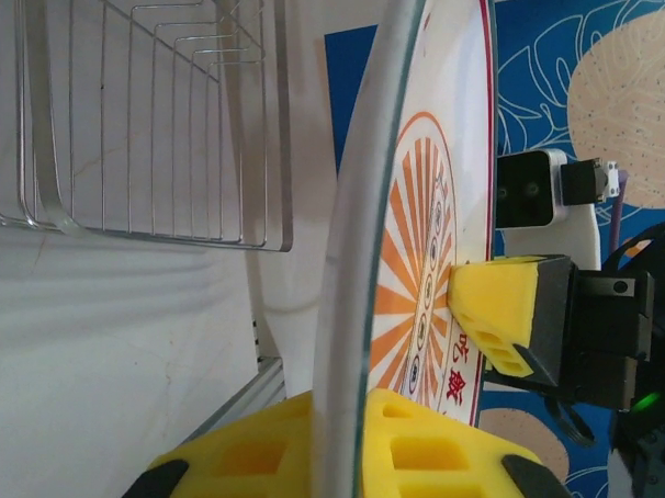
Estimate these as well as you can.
- Find the distance between the spot at pixel 494,460 and the camera. Report lengths in cm.
= 6
- How far away does the spot at pixel 291,378 sit from the point where this was shot? Report lengths in cm.
= 73
- If I'm looking through this camera, how far away is the spot at pixel 429,325? Report lengths in cm.
= 15
